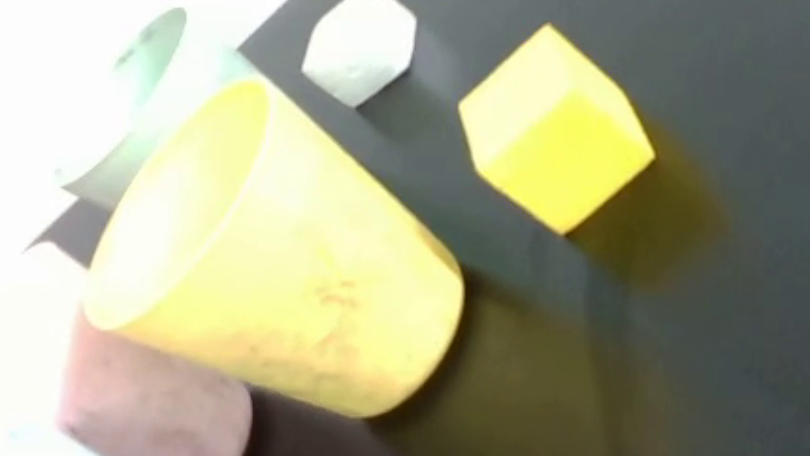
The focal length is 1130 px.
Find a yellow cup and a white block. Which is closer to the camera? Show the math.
Yellow cup: at (279, 257), depth ≈ 28.8 cm
White block: at (362, 40), depth ≈ 45.6 cm
Depths: 28.8 < 45.6
Closer to the camera: yellow cup
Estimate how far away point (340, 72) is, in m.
0.463
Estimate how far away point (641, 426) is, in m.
0.263
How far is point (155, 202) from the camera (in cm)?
33.9
